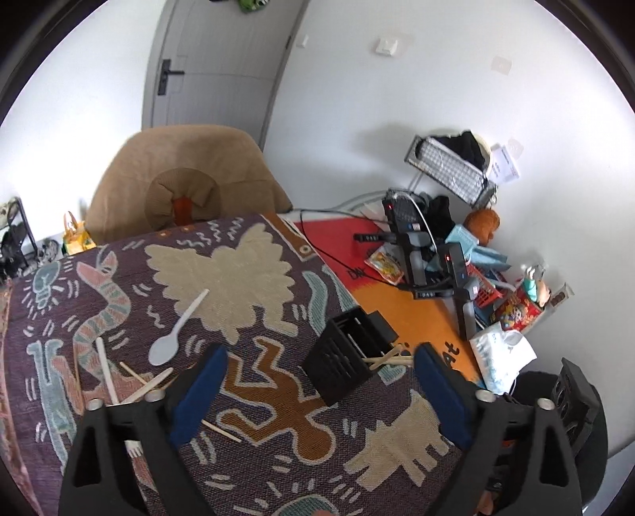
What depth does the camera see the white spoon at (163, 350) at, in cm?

Approx. 26 cm.

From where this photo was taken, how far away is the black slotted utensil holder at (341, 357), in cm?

Approx. 25 cm.

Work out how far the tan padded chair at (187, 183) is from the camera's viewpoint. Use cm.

Approx. 54 cm.

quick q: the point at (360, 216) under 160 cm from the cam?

Yes.

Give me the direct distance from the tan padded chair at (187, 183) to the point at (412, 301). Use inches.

Approx. 25 in.

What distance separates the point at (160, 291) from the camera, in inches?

Approx. 13 in.

